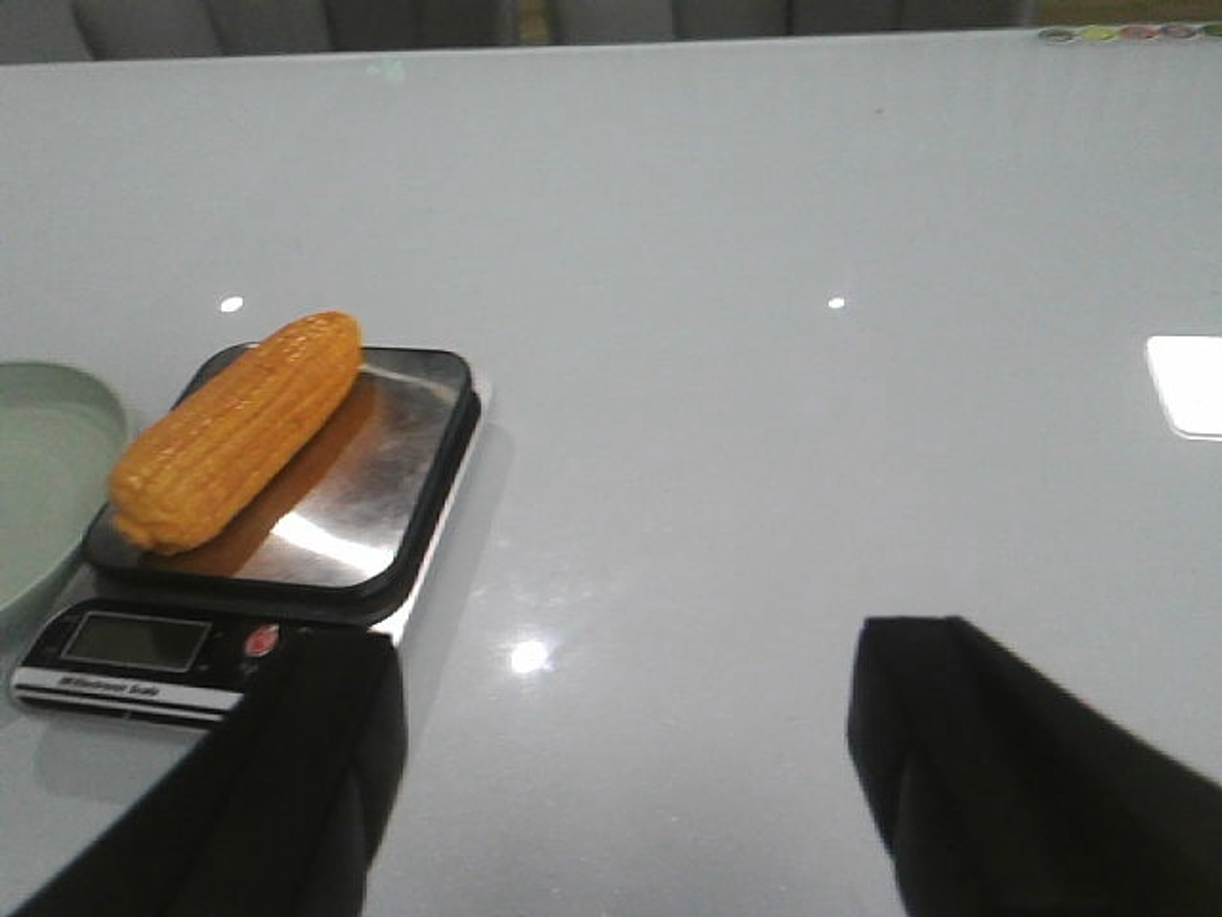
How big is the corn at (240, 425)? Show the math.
Physical size ≈ 13.2 cm
Opposite edges: (125, 536), (352, 318)
Apparent size = √((352 − 125)² + (536 − 318)²) = 315 px
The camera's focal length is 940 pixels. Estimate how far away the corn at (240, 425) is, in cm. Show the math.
Distance = focal length × physical size / apparent size = 940 × 13.2 / 315 = 39.4 cm
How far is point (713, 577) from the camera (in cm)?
39.0
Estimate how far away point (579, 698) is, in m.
0.355
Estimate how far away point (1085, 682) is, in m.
0.340
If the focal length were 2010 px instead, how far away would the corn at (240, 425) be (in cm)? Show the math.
Distance = focal length × physical size / apparent size = 2010 × 13.2 / 315 = 84.2 cm
